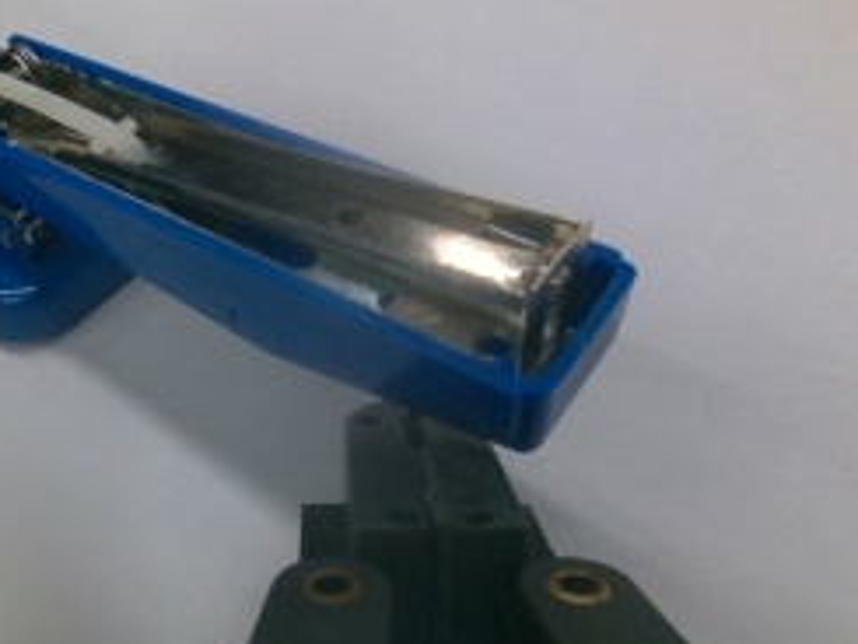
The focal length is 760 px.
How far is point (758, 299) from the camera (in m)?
0.143
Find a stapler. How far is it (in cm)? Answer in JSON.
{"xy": [12, 173], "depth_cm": 11.6}
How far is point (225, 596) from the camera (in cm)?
10.9
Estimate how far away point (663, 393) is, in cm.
13.1
